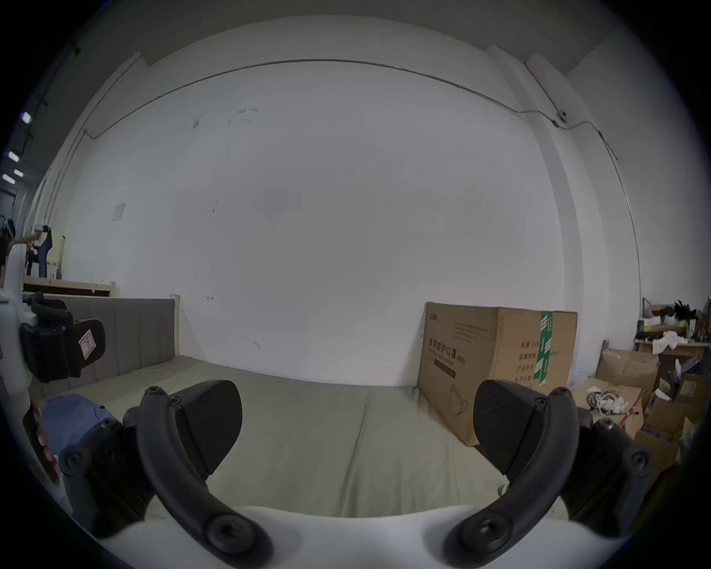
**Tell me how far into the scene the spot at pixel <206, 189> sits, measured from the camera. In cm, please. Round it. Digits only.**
107

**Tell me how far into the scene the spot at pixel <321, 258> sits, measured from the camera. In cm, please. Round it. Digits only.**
111

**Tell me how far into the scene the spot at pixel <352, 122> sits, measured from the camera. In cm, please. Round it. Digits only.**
118

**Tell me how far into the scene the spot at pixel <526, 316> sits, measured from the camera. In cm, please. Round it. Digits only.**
54

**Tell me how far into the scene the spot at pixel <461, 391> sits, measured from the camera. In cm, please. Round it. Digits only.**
65

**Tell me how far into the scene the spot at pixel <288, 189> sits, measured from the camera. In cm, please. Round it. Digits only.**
112

